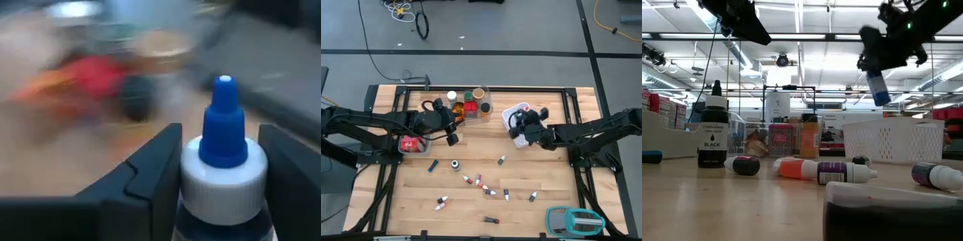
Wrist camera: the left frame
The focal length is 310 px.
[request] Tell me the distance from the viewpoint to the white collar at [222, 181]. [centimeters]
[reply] 8.5 centimeters
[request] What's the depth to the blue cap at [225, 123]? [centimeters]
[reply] 8.5 centimeters
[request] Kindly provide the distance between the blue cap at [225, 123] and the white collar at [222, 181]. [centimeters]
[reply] 1.6 centimeters
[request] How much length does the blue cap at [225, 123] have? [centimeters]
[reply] 2.6 centimeters
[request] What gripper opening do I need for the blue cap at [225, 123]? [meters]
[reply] 0.011 meters
